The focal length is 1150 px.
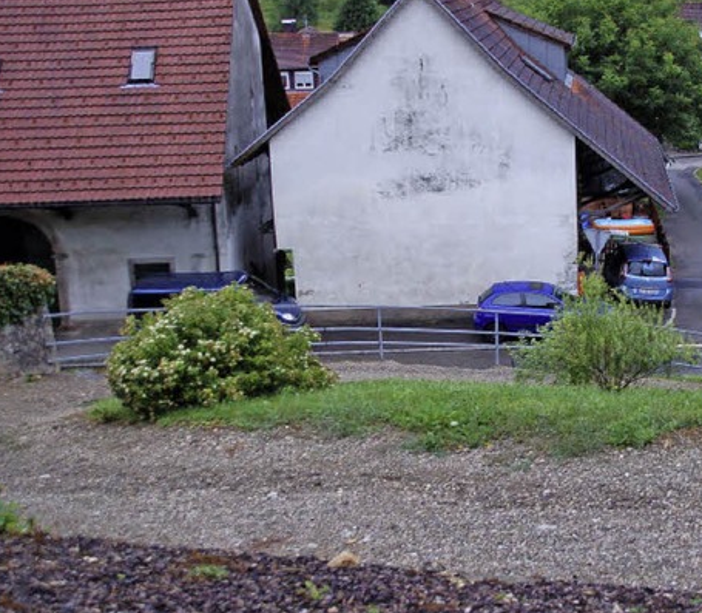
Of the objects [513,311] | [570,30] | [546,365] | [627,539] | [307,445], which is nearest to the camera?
[627,539]

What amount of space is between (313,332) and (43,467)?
436cm

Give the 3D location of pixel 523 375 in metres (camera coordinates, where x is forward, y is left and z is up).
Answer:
(15.29, -2.31, -0.93)

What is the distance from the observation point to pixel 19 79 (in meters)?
25.3

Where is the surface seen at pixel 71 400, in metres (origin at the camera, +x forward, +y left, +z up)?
(16.48, 4.02, -1.35)

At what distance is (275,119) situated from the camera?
1326 inches

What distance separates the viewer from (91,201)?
23.5m

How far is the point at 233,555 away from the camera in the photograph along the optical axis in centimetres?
876

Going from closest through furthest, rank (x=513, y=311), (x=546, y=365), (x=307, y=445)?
(x=307, y=445) < (x=546, y=365) < (x=513, y=311)

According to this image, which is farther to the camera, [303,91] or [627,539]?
[303,91]

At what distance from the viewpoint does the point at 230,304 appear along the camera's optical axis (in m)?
14.7

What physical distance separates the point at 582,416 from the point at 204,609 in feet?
18.0

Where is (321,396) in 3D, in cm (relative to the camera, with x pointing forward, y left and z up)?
(1353, 35, -106)

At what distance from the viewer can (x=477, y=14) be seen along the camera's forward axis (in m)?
27.3

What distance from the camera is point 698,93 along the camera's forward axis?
40.2 meters

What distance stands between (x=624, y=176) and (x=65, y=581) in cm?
2116

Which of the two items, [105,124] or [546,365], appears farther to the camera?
[105,124]

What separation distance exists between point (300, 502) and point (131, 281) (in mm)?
15402

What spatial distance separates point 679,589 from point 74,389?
1123 centimetres

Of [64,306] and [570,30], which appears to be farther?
[570,30]

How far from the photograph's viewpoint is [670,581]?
322 inches

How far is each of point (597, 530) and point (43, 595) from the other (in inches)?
177

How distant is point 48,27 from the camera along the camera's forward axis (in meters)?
26.1
